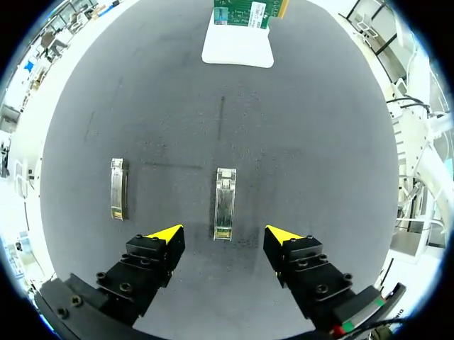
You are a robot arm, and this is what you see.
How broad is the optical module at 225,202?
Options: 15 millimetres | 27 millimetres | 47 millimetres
15 millimetres
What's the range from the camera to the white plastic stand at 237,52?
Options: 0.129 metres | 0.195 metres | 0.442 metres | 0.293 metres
0.129 metres
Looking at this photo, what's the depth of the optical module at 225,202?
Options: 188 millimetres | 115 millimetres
115 millimetres
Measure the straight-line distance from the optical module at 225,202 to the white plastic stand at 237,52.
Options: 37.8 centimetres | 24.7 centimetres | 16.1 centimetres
16.1 centimetres
